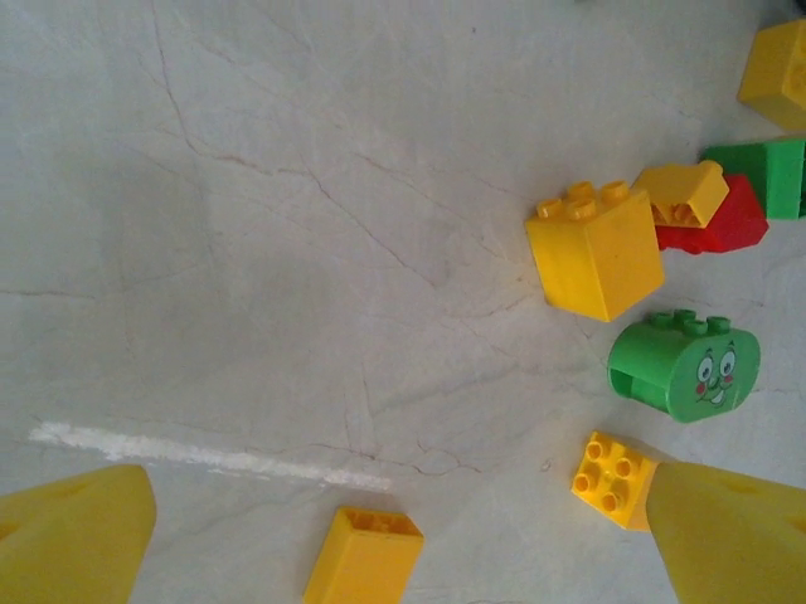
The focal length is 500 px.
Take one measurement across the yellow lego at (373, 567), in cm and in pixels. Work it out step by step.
Actual size ≈ 3.5 cm
Endpoints: (322, 546), (407, 581)
Size in pixels = √((407 − 322)² + (581 − 546)²) = 92 px
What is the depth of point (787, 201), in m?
0.198
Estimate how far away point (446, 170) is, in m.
0.173
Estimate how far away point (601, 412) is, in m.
0.233
